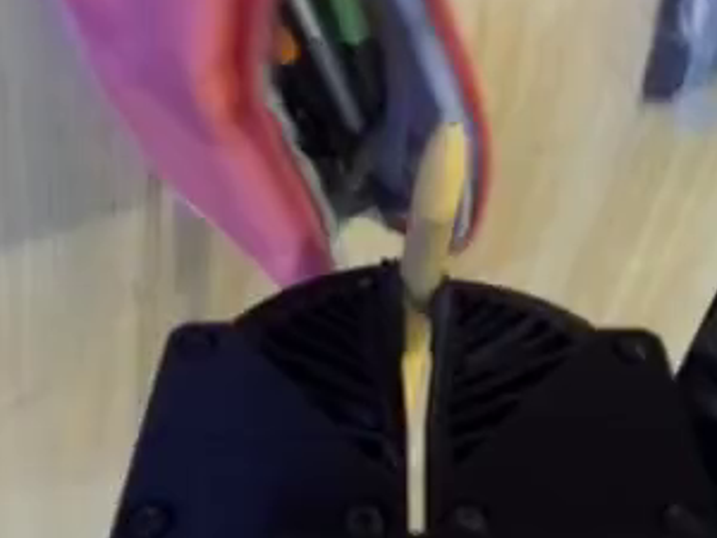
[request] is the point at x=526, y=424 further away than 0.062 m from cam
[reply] Yes
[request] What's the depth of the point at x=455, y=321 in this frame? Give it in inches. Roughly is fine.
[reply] Around 7 in.
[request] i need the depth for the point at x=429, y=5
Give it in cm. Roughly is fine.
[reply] 21 cm or so.
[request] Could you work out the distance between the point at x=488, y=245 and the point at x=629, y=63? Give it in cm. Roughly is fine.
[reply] Somewhere around 12 cm.
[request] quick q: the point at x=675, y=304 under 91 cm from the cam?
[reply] Yes
